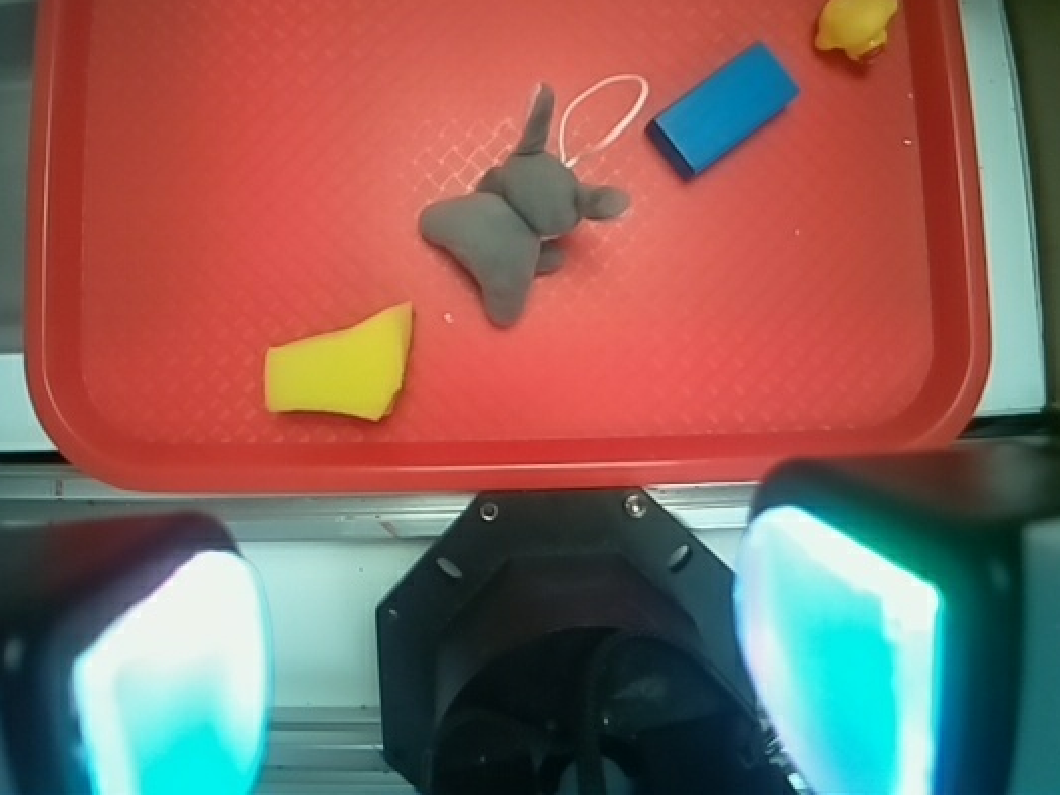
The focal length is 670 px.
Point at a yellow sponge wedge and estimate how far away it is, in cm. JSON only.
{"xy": [342, 368], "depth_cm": 25.7}
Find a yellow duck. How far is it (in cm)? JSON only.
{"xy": [860, 21], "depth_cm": 26.7}
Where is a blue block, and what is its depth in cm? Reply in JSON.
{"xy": [723, 109], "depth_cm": 27.4}
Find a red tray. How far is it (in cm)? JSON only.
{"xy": [502, 456], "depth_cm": 27.0}
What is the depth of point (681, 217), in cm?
28.6
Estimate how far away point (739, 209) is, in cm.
28.7
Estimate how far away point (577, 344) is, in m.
0.283
